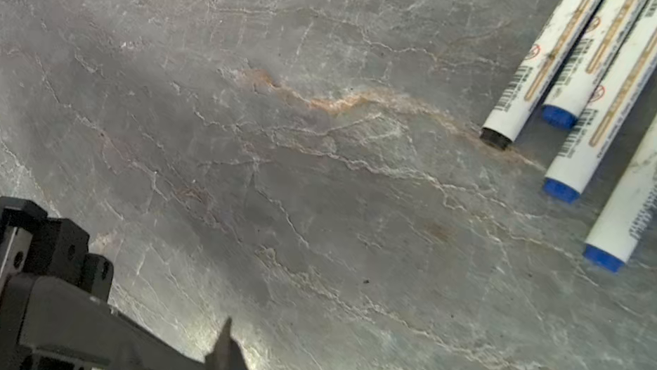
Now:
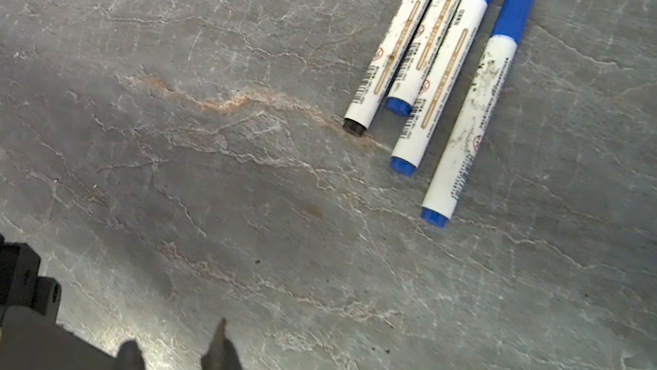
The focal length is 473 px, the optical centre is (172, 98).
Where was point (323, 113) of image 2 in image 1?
[456, 120]
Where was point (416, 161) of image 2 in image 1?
[579, 186]
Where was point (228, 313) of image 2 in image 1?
[329, 333]
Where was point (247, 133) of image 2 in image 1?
[361, 137]
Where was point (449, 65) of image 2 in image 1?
[635, 67]
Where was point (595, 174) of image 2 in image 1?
out of view
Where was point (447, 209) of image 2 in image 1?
[623, 250]
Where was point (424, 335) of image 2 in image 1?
out of view
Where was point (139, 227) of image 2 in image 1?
[236, 228]
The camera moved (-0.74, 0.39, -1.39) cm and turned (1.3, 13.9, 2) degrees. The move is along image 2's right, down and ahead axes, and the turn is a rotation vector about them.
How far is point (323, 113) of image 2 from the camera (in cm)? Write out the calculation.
Same point in image 1: (456, 120)
Lens distortion: small
Corrected for the turn = (456, 120) rotated by (-1.3, -13.9, -2) degrees = (318, 121)
Shift in y = 121 - 113 = 8 px, too small to triangulate
Estimated depth ≈ 29.2 cm
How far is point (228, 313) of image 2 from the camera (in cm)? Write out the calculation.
Same point in image 1: (329, 333)
Lens distortion: small, but non-square pixels can throw off triangulation
Estimated depth ≈ 27.9 cm
